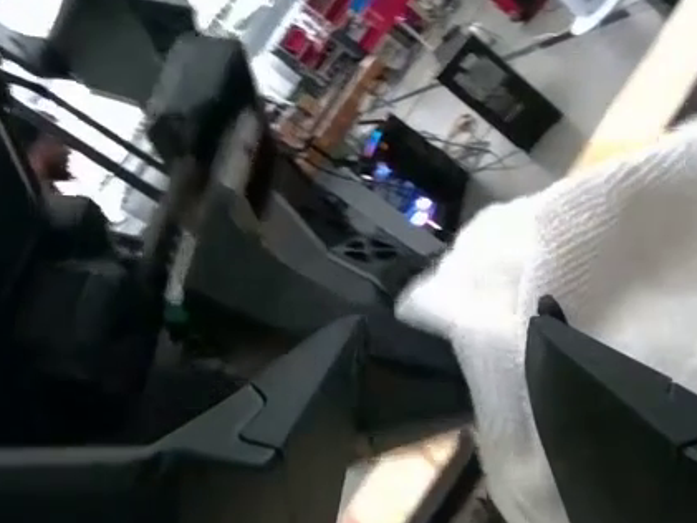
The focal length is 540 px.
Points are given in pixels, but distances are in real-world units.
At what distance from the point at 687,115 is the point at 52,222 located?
0.404 m

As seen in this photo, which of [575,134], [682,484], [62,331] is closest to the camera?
[682,484]

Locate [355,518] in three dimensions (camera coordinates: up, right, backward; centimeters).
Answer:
(-21.4, 0.6, -44.7)

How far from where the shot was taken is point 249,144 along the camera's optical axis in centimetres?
16.1

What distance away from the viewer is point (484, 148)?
8.866ft

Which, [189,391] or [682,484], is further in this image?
[189,391]

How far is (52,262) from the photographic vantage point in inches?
4.62

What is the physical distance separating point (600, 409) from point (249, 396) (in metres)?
0.049

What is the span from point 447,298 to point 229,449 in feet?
0.260

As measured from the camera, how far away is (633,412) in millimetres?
66

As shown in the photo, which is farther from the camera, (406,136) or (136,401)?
(406,136)

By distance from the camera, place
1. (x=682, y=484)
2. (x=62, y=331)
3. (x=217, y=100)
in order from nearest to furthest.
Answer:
1. (x=682, y=484)
2. (x=62, y=331)
3. (x=217, y=100)

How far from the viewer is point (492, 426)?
11.5 cm

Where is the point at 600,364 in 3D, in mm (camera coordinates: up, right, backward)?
(-16, 39, -79)

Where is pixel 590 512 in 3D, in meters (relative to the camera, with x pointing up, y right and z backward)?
(-0.038, 0.036, -0.078)

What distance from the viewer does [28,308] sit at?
11.2cm

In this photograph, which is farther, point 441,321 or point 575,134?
point 575,134

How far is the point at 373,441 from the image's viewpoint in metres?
0.122

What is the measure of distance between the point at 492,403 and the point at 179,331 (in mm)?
70

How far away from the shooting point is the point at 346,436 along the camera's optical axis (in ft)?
0.323

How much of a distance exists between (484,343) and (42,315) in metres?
0.091

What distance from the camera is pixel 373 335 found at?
0.119 meters

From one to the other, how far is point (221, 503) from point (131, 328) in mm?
82
